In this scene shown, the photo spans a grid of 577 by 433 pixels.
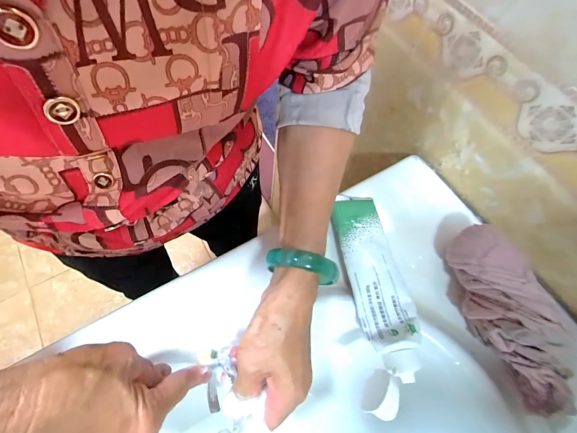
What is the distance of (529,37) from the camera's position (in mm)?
237

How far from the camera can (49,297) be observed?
0.978 meters

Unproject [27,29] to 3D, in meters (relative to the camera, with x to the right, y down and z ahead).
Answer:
(-0.086, -0.061, 0.092)

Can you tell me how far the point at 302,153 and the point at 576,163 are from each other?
228mm

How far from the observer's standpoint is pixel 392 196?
1.242 feet

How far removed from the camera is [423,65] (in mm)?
330

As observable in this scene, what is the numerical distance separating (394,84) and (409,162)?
10.0cm

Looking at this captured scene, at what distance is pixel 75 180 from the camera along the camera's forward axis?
0.586 feet

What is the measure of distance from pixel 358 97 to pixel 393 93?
16.6 cm

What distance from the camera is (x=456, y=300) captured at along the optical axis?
30.3 centimetres

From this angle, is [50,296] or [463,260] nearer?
[463,260]

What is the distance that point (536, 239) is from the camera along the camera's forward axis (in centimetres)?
31.4

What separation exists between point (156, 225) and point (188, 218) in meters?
0.031

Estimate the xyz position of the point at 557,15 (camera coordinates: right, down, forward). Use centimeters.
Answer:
(19.0, -14.3, 21.5)

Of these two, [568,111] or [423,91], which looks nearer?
[568,111]

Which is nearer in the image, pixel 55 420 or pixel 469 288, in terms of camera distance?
pixel 55 420

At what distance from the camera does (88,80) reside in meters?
0.117

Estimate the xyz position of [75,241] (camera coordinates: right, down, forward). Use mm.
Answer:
(-203, 24, 270)

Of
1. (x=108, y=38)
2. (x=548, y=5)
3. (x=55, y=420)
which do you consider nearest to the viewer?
(x=108, y=38)

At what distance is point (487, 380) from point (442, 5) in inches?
13.57

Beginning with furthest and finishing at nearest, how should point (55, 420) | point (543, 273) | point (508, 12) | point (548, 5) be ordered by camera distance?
1. point (543, 273)
2. point (508, 12)
3. point (548, 5)
4. point (55, 420)

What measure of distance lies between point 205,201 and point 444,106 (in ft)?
0.916

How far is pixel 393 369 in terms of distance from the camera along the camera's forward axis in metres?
0.247
